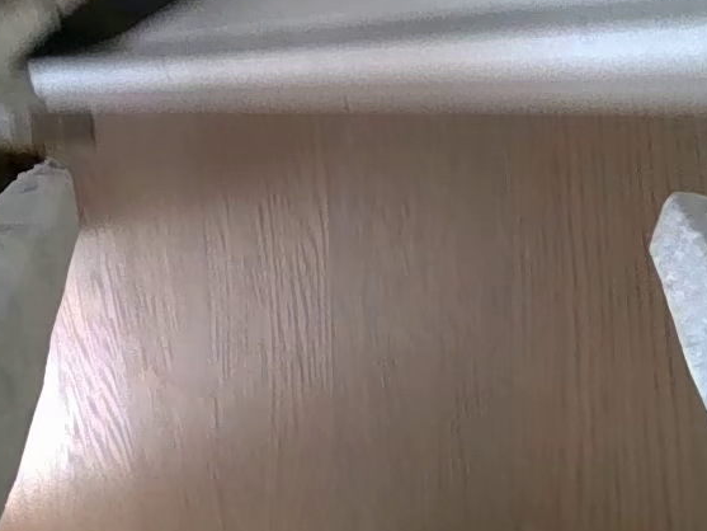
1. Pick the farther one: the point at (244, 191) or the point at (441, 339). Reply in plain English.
The point at (244, 191), by depth.
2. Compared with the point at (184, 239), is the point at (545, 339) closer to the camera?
yep
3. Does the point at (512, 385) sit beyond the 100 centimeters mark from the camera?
nope
